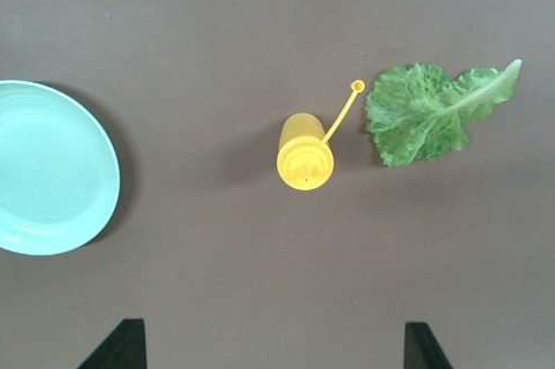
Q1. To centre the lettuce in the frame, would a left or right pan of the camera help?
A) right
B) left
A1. A)

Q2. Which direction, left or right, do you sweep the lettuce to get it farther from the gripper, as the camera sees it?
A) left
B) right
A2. B)

